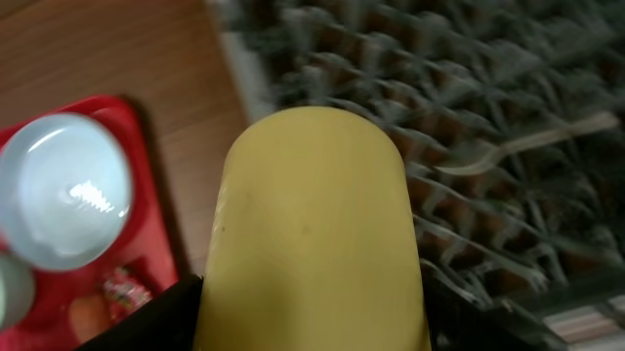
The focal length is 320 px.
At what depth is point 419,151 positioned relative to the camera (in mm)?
328

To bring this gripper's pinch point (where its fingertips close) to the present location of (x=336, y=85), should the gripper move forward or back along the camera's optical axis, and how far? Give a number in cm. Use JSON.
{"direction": "forward", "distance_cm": 23.8}

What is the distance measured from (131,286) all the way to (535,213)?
441mm

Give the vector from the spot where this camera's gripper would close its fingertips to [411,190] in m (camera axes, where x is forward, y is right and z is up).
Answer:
(0.239, 0.108, 0.018)

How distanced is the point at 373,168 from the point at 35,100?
498 mm

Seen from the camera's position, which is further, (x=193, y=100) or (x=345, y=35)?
(x=193, y=100)

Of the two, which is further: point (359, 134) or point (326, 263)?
point (359, 134)

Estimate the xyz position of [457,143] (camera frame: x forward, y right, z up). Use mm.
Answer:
(316, 148, 31)

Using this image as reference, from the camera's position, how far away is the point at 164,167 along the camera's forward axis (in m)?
0.38

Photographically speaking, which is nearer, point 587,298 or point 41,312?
point 587,298

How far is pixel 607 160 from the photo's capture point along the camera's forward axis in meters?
0.29

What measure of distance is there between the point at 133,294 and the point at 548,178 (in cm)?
45.8

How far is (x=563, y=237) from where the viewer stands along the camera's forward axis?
303 mm

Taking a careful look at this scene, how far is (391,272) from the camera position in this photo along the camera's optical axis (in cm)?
7.7

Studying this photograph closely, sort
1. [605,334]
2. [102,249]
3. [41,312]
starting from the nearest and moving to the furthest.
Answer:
[605,334] → [102,249] → [41,312]

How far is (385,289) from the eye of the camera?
2.91 inches

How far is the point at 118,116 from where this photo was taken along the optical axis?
1.258 ft

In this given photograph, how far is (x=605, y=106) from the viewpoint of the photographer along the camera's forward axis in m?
0.28

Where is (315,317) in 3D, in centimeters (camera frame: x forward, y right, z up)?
(6.7, 0.1, -3.1)

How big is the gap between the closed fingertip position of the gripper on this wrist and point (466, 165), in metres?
0.26

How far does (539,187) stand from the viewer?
0.31 m

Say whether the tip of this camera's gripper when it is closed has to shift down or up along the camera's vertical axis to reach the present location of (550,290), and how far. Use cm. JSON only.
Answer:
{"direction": "down", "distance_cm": 7.5}

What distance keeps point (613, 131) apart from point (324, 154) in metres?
0.33

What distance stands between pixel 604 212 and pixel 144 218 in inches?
18.95

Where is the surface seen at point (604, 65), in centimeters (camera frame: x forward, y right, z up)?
(28.4, 26.7, 9.8)

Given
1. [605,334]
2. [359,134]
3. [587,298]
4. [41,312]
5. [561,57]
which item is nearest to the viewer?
[359,134]
